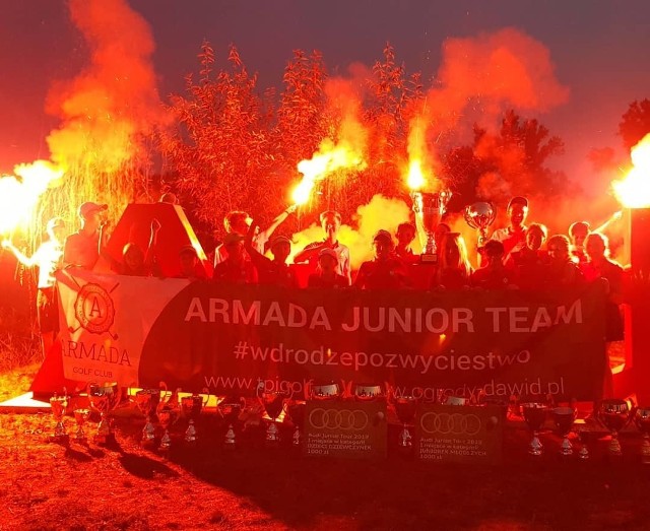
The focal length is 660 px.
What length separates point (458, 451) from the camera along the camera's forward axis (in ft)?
19.2

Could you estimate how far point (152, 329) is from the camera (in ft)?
23.4

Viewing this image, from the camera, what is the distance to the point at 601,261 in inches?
282

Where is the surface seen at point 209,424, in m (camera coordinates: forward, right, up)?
(7.43, -1.30, -1.79)

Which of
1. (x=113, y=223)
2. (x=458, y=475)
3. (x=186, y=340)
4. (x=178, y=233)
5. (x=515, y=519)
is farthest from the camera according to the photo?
(x=113, y=223)

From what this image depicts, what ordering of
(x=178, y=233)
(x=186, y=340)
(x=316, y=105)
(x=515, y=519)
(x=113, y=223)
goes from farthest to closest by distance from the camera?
1. (x=113, y=223)
2. (x=316, y=105)
3. (x=178, y=233)
4. (x=186, y=340)
5. (x=515, y=519)

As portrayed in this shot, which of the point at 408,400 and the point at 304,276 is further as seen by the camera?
the point at 304,276

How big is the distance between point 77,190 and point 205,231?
415 centimetres

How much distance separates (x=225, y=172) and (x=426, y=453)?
44.2 ft

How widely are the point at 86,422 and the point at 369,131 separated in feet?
39.8

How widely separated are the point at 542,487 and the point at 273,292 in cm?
314

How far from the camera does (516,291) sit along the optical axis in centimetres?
654

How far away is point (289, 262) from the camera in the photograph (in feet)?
35.0

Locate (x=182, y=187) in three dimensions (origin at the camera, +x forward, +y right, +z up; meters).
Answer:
(19.19, -4.15, 2.27)

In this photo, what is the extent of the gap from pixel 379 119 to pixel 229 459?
12.8 m

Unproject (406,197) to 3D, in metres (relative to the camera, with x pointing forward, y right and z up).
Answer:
(18.05, 2.23, 1.86)

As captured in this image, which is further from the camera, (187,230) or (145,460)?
(187,230)

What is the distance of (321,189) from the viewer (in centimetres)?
1731

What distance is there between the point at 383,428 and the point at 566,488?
5.26ft

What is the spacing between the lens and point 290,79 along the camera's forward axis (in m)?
17.5

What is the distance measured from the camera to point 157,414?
6.78 metres

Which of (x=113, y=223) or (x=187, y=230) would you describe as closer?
(x=187, y=230)

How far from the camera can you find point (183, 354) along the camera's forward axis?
23.0 feet
